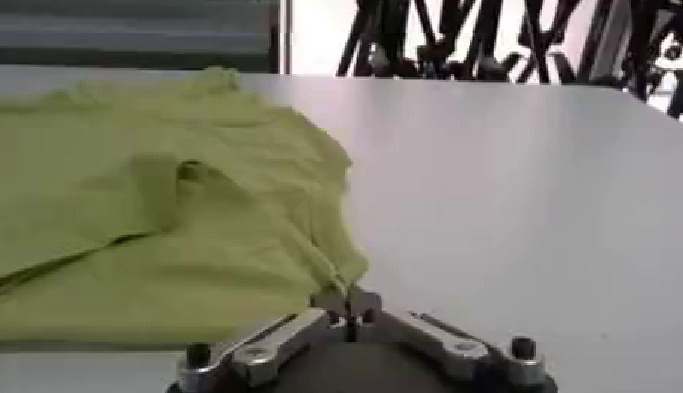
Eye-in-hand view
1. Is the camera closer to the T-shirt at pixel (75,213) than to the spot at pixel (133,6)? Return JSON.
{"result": true}
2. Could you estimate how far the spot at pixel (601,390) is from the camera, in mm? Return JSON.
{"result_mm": 202}
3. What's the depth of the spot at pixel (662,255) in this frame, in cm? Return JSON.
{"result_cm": 29.1}
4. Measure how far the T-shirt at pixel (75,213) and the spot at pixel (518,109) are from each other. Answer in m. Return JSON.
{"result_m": 0.409}
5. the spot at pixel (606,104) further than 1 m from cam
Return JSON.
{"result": false}
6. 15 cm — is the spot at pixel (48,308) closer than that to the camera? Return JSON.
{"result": false}
